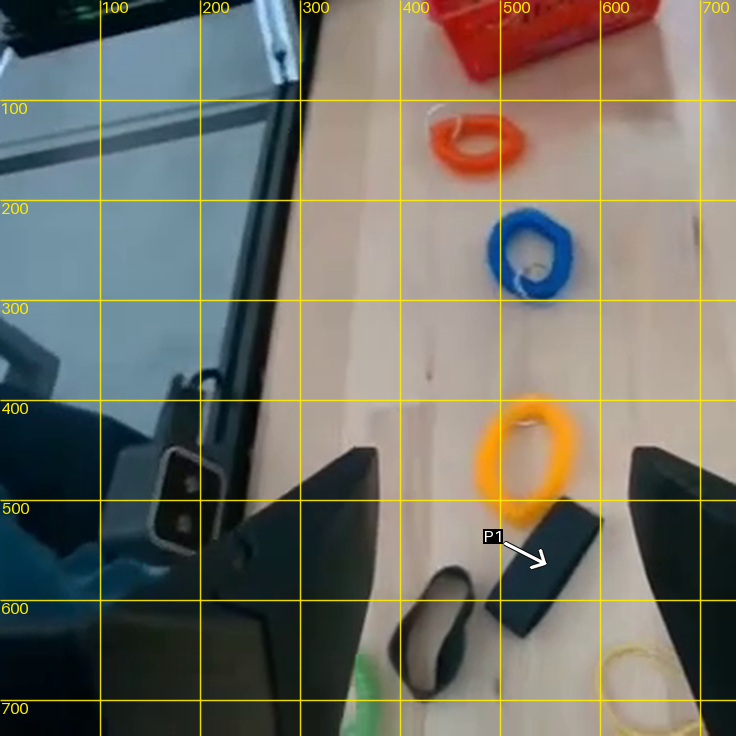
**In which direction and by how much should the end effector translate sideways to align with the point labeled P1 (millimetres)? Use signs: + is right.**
27

